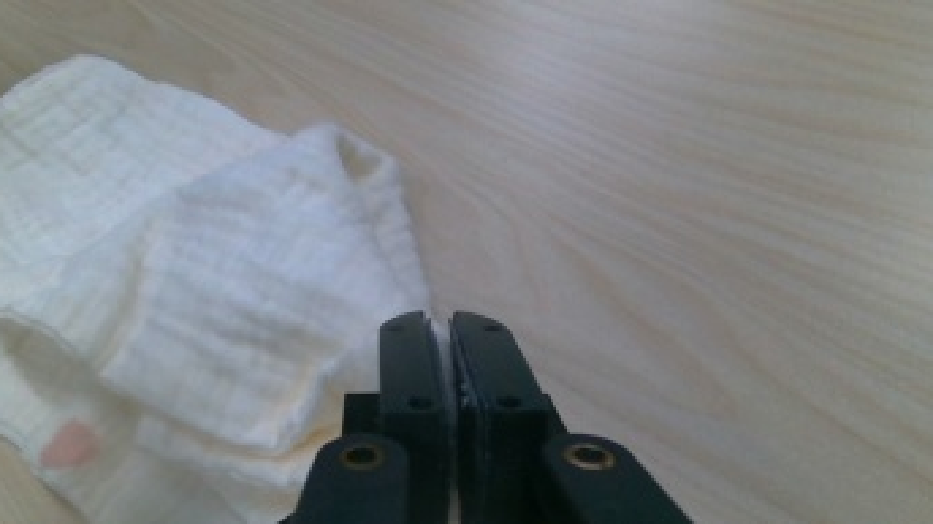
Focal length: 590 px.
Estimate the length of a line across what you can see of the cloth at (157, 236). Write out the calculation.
Real size ≈ 14.1 cm
Opposite edges: (13, 441), (241, 117)
Apparent size = √((241 − 13)² + (441 − 117)²) = 396 px
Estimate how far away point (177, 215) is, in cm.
18.3
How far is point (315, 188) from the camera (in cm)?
18.4
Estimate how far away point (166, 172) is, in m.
0.223
